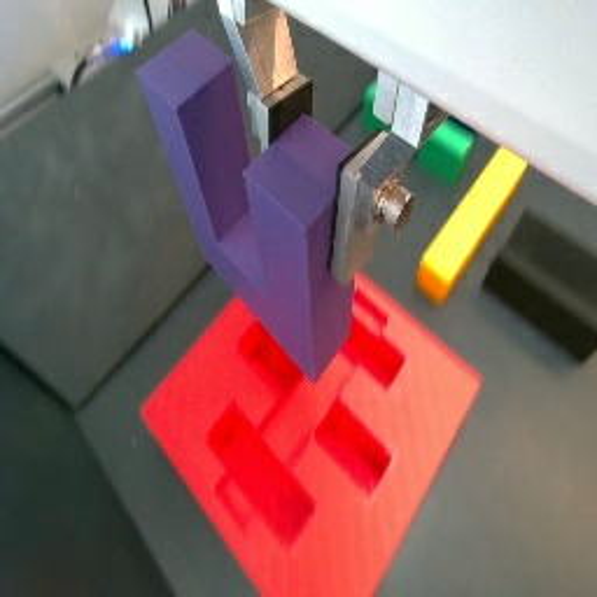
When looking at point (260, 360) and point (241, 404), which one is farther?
point (260, 360)

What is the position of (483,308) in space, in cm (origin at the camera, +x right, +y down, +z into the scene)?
(22.7, 0.7, 42.9)

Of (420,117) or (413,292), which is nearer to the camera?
(420,117)

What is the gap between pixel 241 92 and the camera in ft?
1.560

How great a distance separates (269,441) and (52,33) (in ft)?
2.536

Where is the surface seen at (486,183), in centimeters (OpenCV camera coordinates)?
(24.7, -11.3, 46.1)

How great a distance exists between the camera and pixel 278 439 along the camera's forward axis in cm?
33.8

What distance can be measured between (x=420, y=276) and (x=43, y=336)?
42.4 centimetres

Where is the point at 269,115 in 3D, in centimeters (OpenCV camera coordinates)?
(-0.8, -5.1, 13.4)

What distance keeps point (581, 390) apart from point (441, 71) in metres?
0.431

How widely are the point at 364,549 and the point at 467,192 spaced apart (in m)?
0.387

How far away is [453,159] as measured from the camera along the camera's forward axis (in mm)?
486

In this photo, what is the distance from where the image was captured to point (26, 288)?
37.5 centimetres

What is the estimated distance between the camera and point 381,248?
18.71 inches

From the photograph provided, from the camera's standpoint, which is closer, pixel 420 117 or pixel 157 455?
pixel 420 117

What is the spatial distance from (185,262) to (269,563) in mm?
282

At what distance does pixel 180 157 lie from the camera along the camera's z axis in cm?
18.1

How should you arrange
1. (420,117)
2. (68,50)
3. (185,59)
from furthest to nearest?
1. (68,50)
2. (185,59)
3. (420,117)

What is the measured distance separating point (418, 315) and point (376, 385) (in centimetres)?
12.1

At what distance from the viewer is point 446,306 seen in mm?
434

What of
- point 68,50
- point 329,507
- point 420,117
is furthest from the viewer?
point 68,50

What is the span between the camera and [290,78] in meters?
0.139

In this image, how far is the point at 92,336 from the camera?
0.409 meters
